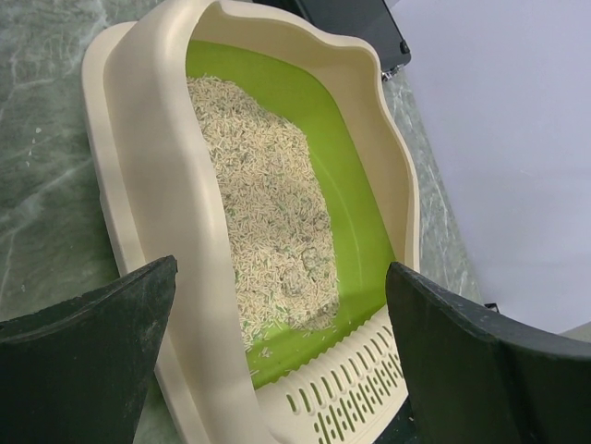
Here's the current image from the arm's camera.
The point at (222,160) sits 361 mm from the camera.
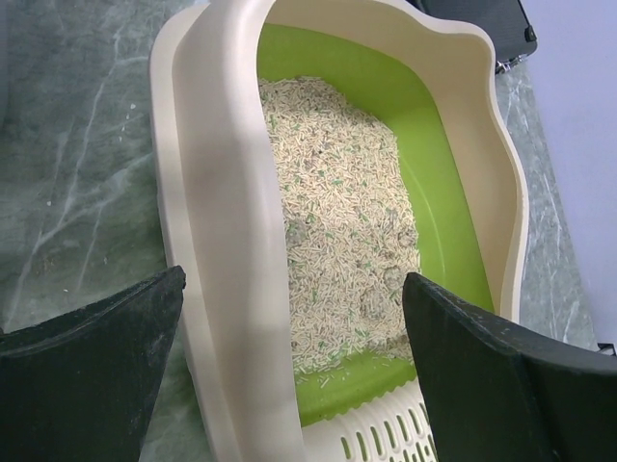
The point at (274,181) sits 173 mm from the camera.
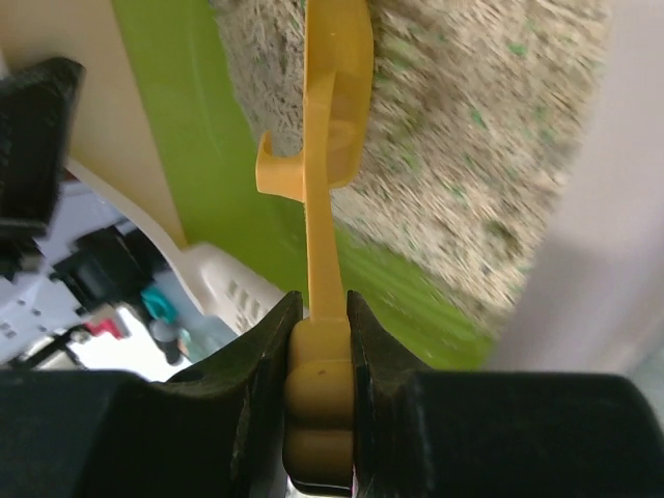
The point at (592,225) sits 177 mm from the camera.
